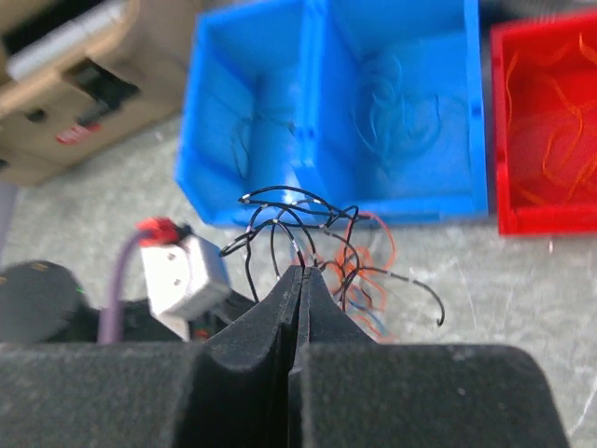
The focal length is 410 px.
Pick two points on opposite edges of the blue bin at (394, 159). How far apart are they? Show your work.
Physical size ≈ 15.1 cm
Opposite edges: (308, 112), (482, 112)
Size in pixels = 482 - 308 = 174 px
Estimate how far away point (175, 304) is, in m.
0.257
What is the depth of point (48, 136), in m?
0.579
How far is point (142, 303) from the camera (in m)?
0.318
